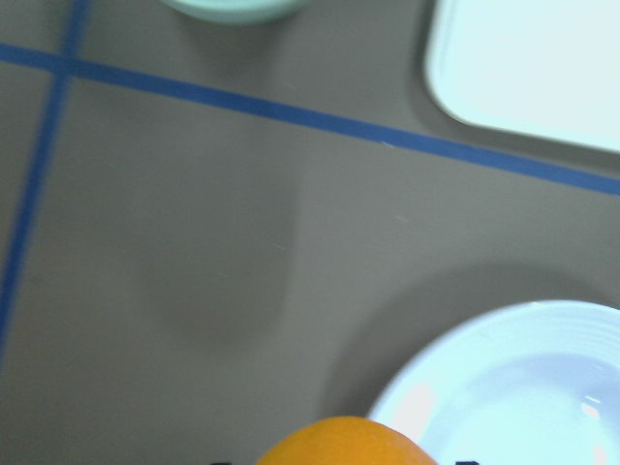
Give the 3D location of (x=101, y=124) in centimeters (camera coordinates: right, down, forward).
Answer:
(-11.8, -6.2, 25.4)

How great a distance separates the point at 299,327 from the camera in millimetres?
262

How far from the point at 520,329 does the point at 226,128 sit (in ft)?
0.650

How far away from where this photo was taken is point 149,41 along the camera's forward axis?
255 millimetres

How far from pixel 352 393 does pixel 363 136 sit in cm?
15.1

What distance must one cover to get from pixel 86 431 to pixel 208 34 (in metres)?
0.238

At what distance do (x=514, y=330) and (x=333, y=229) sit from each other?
0.113 metres

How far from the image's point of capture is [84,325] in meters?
0.255

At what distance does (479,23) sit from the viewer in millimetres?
263

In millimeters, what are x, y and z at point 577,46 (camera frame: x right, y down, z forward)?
(160, -113, 268)

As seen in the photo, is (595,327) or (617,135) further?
(617,135)

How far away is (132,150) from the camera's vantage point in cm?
25.5

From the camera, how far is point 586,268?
0.274 meters

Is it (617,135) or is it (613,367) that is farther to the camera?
(617,135)

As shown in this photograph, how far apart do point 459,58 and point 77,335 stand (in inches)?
10.70

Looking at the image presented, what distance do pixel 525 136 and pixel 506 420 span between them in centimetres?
16.9

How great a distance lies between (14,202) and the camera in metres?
0.251

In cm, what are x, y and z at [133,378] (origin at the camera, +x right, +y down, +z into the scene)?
(-10.1, 8.3, 25.8)

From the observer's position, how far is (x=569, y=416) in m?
0.258

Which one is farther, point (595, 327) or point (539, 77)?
point (539, 77)

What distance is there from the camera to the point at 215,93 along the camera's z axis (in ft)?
0.843
